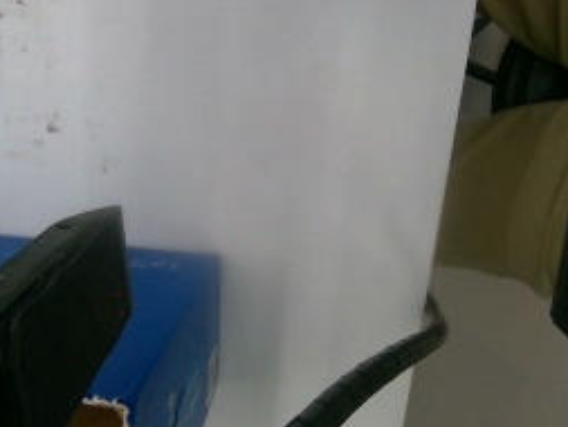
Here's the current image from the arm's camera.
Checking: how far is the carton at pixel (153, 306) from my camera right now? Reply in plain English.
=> The distance between the lens and the carton at pixel (153, 306) is 24.9 centimeters.
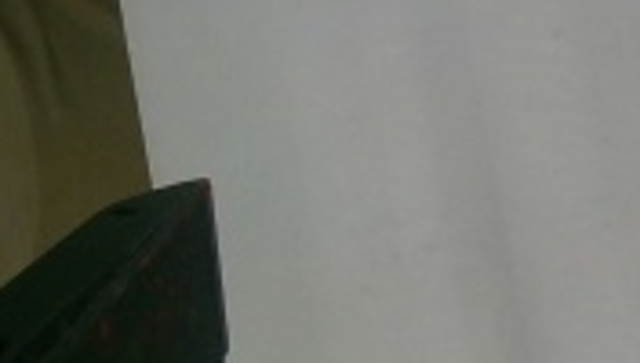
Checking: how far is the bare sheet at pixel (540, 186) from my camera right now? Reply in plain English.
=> The distance between the lens and the bare sheet at pixel (540, 186) is 24.9 centimeters.
